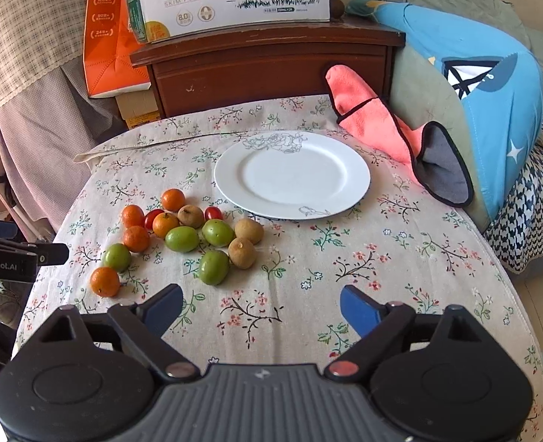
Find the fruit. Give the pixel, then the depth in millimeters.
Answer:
(191, 233), 280 millimeters

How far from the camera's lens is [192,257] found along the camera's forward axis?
0.925 ft

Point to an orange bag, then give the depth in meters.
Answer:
[113, 46], 0.459 meters

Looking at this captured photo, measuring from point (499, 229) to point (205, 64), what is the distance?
561mm

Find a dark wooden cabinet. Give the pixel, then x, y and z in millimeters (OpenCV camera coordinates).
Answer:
[272,73], at (4, -263, 447)

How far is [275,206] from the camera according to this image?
31.2 centimetres

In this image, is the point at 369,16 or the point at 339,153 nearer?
the point at 339,153

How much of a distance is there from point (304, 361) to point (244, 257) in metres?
0.108

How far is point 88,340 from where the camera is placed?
0.058 meters

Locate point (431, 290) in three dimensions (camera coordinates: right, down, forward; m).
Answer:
(0.159, 0.068, 0.236)

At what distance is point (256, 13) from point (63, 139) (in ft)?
1.688

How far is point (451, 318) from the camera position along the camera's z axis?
0.231ft

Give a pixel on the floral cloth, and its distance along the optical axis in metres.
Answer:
[377,262], 0.263 metres

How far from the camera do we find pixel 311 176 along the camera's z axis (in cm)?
36.4

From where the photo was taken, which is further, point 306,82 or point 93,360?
point 306,82

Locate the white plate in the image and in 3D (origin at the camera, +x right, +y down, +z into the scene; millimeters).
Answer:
(291, 174), at (27, -62, 368)

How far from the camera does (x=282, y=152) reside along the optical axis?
1.342 feet

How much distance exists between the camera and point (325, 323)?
0.225 metres

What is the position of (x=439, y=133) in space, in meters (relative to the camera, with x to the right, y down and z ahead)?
(0.251, -0.130, 0.346)

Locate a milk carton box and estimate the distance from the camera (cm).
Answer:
(228, 2), 37.9 cm

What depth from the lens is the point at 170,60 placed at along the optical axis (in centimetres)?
40.9

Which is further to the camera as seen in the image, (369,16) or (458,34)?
(369,16)

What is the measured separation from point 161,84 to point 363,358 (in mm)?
528
